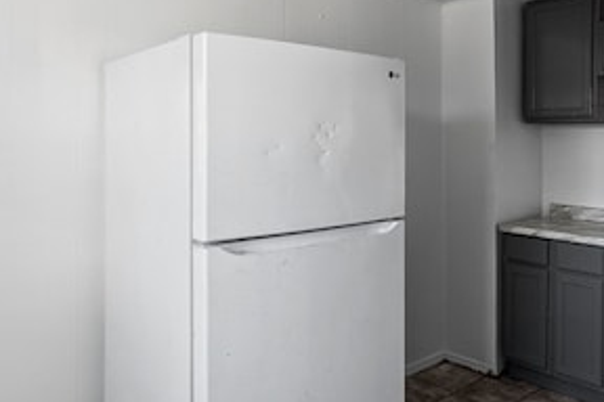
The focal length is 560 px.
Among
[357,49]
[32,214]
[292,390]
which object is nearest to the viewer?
[292,390]

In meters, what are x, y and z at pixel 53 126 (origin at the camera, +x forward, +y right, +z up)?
(2.13, -0.87, 0.28)

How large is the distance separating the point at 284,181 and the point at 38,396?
1245 millimetres

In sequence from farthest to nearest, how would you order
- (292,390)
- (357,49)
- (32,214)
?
(357,49)
(32,214)
(292,390)

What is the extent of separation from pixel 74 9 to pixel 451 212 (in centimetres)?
235

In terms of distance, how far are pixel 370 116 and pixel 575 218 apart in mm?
2189

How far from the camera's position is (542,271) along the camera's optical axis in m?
3.07

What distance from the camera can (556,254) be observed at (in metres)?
2.98

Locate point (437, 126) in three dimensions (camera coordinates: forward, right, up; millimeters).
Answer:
(3417, 867, 478)

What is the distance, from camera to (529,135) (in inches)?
134

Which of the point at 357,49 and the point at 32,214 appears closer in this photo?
the point at 32,214

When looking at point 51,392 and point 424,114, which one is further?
point 424,114

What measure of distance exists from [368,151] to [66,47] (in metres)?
1.19

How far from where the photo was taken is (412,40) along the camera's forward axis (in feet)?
10.6

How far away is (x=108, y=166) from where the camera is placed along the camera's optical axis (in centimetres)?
219

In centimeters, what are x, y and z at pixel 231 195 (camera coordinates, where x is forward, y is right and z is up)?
(160, -18, 2)

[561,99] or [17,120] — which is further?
[561,99]

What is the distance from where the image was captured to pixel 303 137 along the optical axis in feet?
5.60

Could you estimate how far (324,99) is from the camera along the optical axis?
1734mm

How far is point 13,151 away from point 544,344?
2738 millimetres

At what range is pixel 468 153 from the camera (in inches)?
130

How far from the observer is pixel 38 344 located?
2.19m

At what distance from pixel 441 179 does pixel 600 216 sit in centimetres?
100
